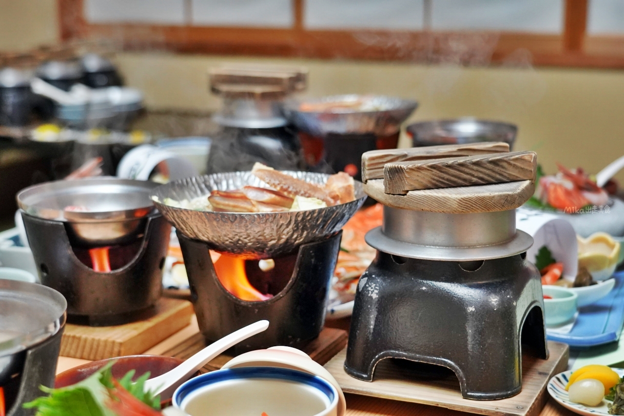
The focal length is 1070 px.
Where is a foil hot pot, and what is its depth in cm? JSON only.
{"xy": [245, 248], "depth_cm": 94.0}
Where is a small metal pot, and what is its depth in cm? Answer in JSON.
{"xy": [102, 206], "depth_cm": 111.8}
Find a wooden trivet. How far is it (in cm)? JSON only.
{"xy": [311, 349], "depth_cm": 98.9}
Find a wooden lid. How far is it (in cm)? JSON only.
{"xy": [456, 197], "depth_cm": 87.1}
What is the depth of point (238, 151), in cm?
143.3
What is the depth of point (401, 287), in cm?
91.0
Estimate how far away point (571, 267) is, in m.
1.166
